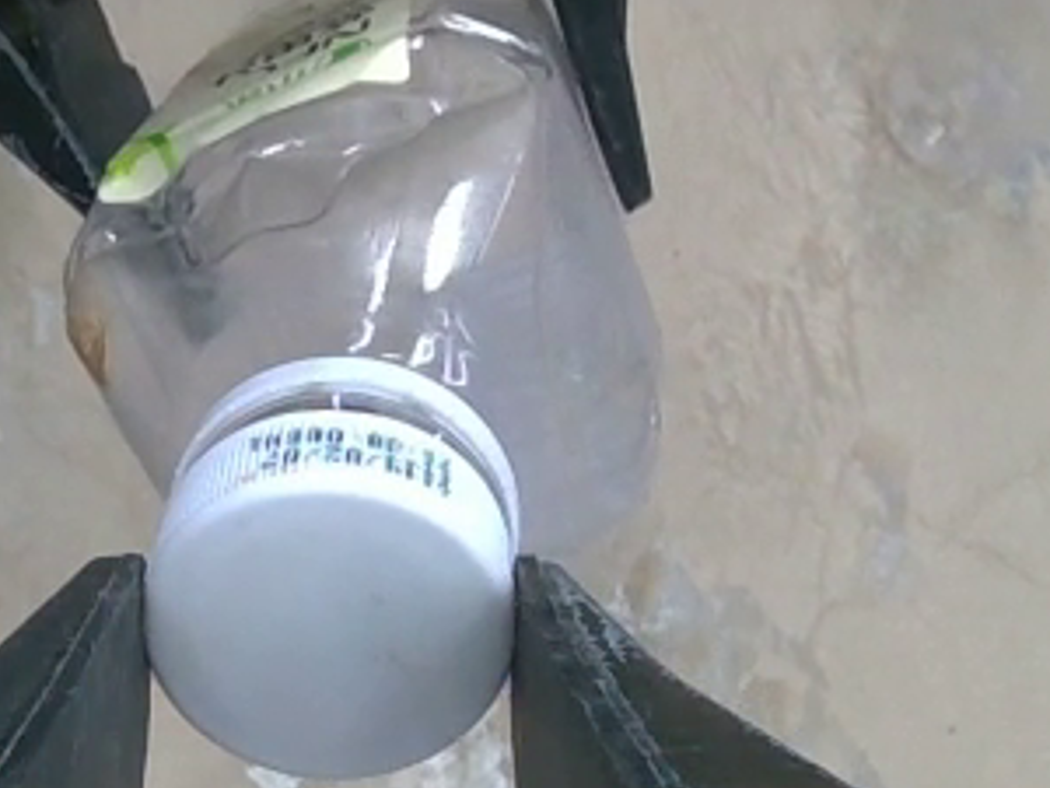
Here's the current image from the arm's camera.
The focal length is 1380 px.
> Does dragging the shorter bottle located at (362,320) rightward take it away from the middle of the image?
No
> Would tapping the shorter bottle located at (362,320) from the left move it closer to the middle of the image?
Yes
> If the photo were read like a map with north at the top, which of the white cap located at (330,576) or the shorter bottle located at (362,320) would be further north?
The shorter bottle
